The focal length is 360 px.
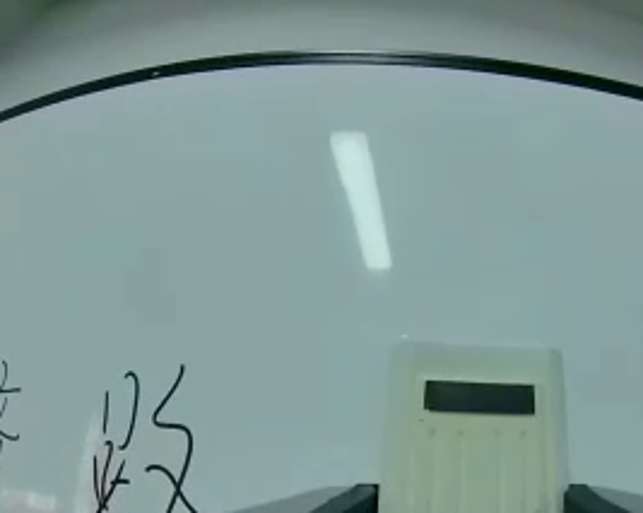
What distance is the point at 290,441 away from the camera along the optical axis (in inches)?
4.85

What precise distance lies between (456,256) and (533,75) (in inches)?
7.28

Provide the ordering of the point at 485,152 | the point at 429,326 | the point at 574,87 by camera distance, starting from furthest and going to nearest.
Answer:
the point at 574,87, the point at 485,152, the point at 429,326

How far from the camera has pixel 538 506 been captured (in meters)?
0.074

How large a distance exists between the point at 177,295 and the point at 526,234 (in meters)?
0.161

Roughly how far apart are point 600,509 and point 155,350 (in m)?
0.172

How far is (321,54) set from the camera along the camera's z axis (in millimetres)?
280

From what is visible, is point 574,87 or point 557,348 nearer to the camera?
point 557,348

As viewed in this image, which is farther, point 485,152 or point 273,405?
point 485,152

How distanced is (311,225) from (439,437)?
0.114 m

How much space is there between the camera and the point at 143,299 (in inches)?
6.90

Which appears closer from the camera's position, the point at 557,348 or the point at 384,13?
the point at 557,348

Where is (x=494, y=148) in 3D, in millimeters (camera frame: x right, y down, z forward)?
(93, -65, 188)

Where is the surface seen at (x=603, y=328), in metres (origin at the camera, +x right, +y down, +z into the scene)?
(0.112, 0.028, 0.115)

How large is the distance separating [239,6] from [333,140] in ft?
4.875

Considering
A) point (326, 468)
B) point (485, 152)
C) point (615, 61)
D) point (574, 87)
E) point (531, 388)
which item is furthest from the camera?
point (615, 61)

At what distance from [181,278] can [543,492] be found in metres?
0.169

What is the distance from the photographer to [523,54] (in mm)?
1006

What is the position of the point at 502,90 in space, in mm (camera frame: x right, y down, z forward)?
(114, -120, 222)

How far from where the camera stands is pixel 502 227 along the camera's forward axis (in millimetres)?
155

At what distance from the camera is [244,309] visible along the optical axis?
159mm

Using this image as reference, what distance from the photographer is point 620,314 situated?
116 millimetres

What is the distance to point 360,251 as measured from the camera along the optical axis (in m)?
0.163
